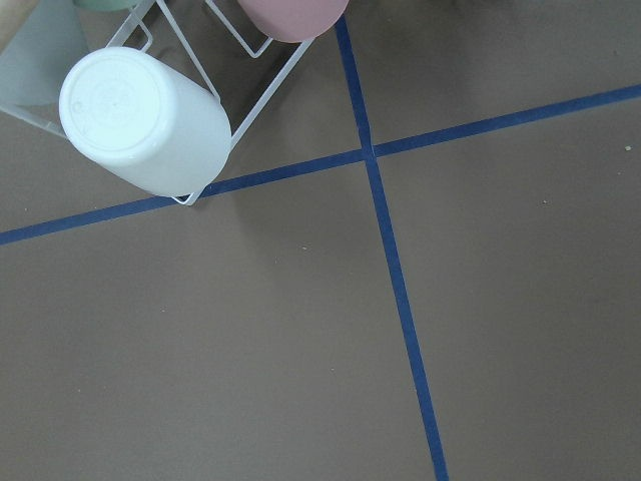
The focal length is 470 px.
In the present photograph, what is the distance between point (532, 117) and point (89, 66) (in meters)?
0.31

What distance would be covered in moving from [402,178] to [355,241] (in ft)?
0.20

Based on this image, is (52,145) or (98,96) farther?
(52,145)

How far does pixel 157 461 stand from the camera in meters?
0.38

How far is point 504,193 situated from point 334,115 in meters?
0.15

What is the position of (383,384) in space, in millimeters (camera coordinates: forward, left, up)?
(370, -49, -112)

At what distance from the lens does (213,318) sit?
1.243ft

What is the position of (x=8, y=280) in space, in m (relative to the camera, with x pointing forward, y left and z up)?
(0.389, 0.262, -0.031)

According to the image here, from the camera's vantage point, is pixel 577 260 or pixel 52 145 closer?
pixel 577 260

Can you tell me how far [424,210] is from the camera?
1.215ft

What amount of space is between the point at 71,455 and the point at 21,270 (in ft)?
0.52

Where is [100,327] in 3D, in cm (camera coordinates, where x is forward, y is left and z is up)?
(38.4, 18.2, -6.9)

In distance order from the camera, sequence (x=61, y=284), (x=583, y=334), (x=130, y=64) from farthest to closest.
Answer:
(x=61, y=284), (x=583, y=334), (x=130, y=64)

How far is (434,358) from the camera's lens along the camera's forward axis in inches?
14.51

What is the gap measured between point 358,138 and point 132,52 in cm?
19.5

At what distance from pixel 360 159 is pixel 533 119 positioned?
13.9cm

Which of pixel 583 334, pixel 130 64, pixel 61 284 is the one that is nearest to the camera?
pixel 130 64

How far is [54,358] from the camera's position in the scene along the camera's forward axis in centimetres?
38.6

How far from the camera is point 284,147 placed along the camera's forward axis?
37.7 cm

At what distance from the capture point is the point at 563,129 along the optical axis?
36.5 centimetres

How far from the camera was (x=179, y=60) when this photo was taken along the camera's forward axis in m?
0.38

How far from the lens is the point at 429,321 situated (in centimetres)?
36.9
